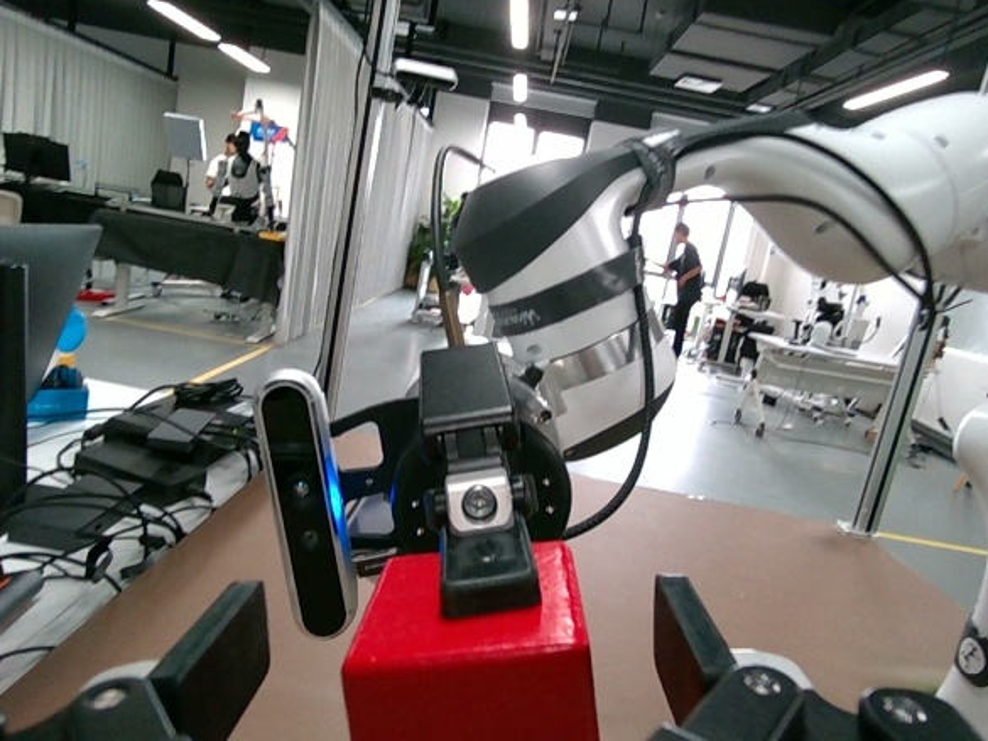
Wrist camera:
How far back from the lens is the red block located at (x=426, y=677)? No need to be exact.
Maybe 167 mm.

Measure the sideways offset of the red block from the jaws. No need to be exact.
10 mm left, approximately.

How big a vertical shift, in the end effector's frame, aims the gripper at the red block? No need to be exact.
About 24 mm down.

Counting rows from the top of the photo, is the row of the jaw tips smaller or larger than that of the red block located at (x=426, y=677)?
The row number is smaller for the jaw tips.

